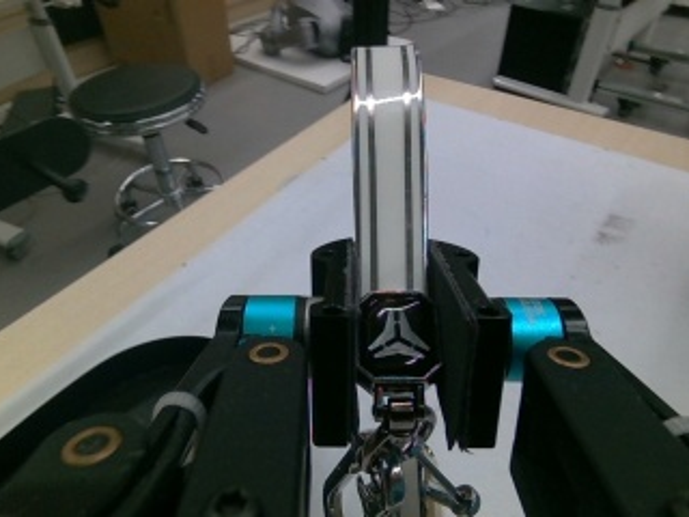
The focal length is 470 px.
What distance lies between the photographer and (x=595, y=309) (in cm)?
36.1

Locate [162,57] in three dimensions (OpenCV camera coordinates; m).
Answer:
(-0.802, -0.887, 2.049)

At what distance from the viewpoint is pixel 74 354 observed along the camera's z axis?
0.340 metres

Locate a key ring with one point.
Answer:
[395,462]

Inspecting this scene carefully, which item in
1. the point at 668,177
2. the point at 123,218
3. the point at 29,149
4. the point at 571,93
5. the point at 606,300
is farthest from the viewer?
the point at 571,93

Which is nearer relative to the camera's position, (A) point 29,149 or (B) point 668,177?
(A) point 29,149

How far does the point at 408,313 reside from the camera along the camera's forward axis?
8.5cm

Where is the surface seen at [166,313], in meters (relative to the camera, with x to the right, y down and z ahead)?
(-0.139, 0.043, 0.366)

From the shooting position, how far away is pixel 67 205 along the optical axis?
1567 mm

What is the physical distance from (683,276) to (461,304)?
406 millimetres

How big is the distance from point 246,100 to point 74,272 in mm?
1104

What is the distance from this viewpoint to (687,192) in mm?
468

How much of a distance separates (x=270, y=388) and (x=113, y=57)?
2.592 meters

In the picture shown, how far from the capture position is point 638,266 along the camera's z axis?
395 mm

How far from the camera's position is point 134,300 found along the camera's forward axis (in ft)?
1.317

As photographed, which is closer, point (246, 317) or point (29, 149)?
point (246, 317)

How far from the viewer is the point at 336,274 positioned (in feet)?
0.276

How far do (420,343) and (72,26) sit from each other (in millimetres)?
2480
